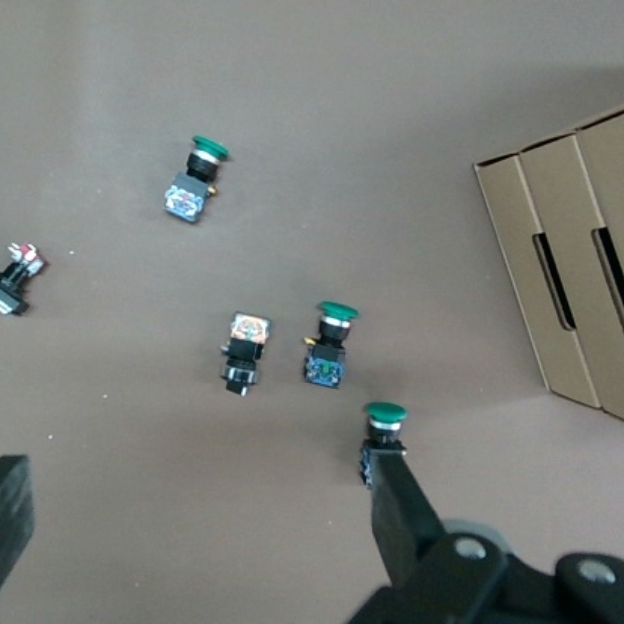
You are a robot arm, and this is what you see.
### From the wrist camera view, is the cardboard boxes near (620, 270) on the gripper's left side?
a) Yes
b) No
b)

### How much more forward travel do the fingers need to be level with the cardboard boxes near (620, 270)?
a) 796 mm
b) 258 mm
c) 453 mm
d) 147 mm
b)

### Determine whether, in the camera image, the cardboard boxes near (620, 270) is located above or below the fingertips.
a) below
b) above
b)

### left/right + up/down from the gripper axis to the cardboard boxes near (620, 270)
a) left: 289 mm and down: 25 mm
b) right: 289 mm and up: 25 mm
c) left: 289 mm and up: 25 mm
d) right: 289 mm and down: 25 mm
b)

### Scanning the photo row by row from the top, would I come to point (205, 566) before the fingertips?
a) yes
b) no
b)

